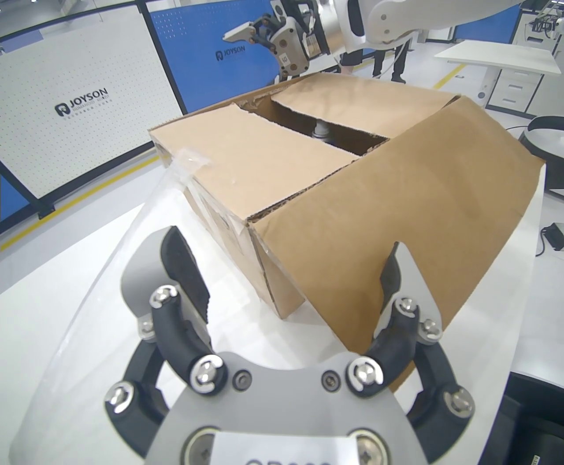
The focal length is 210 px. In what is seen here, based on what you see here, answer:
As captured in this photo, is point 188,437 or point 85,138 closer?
point 188,437

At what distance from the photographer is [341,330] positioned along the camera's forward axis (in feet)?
0.371

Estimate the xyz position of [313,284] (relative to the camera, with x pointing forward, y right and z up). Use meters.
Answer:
(0.116, 0.015, -0.029)

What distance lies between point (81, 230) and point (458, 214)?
2035 mm

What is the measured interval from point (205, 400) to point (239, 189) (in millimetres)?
127

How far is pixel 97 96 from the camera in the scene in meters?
1.562

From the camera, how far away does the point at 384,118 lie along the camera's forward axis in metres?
0.230

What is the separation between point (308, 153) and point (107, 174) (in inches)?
96.29

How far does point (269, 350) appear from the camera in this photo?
0.743 feet

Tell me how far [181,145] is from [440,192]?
9.52 inches

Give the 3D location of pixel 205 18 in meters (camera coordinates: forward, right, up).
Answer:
(1.857, -0.783, 2.032)

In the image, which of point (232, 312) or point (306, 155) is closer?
point (306, 155)

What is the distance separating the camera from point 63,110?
1444 mm

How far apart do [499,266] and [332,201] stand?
0.278m

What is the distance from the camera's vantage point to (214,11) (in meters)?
1.878

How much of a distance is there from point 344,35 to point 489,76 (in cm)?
151.8

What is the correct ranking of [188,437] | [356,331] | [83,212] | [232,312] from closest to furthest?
1. [188,437]
2. [356,331]
3. [232,312]
4. [83,212]

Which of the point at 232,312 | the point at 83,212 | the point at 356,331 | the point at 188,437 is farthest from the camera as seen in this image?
the point at 83,212

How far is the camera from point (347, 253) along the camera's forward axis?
0.127 m

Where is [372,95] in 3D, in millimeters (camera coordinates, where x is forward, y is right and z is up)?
(269, 111, 180)

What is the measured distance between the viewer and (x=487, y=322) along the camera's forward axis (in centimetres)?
21.5

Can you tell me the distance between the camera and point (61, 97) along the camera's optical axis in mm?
1405

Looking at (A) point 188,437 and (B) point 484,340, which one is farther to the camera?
(B) point 484,340
